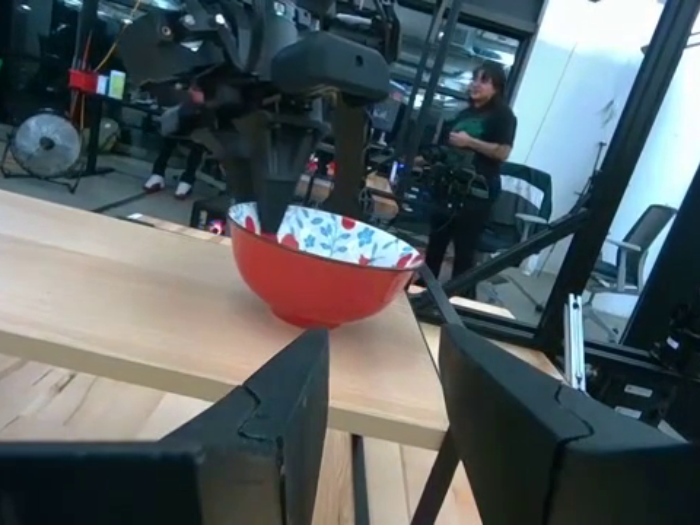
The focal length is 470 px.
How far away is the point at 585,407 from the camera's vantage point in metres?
0.067

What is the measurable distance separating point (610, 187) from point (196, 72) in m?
0.621

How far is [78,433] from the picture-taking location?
1.131 ft

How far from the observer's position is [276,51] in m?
0.284

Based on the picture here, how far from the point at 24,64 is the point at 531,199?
412.1cm

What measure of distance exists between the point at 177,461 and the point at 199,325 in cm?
22.2

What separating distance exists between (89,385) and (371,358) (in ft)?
0.910

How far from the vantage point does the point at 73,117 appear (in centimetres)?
384.4

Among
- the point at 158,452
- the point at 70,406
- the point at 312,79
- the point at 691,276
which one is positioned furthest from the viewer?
the point at 691,276

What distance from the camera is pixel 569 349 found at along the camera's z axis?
0.701 m

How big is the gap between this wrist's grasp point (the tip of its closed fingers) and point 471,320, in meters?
0.693

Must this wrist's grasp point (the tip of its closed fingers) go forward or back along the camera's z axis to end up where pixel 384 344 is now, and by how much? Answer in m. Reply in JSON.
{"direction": "forward", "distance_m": 0.174}

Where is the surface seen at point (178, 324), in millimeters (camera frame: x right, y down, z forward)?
(-88, 32, 242)

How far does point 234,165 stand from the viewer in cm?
31.9

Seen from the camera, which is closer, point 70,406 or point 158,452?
point 158,452

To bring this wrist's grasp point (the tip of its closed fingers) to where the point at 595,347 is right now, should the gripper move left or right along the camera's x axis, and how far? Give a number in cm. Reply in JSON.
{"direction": "right", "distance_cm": 39.7}

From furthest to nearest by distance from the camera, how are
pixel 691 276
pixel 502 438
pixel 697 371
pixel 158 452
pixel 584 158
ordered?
pixel 584 158
pixel 691 276
pixel 697 371
pixel 502 438
pixel 158 452

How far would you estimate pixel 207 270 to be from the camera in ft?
1.068

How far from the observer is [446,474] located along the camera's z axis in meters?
0.216

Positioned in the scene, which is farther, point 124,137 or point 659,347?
point 124,137

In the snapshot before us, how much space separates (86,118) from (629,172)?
4.225 m

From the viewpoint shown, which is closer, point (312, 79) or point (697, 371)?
point (312, 79)

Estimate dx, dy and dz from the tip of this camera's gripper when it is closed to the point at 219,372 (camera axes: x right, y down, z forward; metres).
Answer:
(-0.068, 0.029, 0.100)

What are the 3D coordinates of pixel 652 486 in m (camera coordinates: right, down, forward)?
(0.029, 0.021, 0.044)

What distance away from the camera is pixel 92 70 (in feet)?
12.205

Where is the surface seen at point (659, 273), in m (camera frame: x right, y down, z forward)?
(1.739, 0.062, 2.645)

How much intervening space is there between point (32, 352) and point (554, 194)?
12.977 feet
